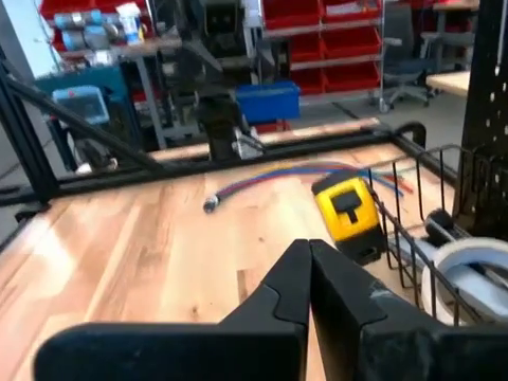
**Suppose the frame gets spun around a half turn. Would the tape measure at (342, 194) then be to the right or left of the white tape roll at (492, 252)?**
right

**If the tape measure at (342, 194) is handed over to where the white tape roll at (492, 252) sits, which way does it travel in the image, right or left?**
right

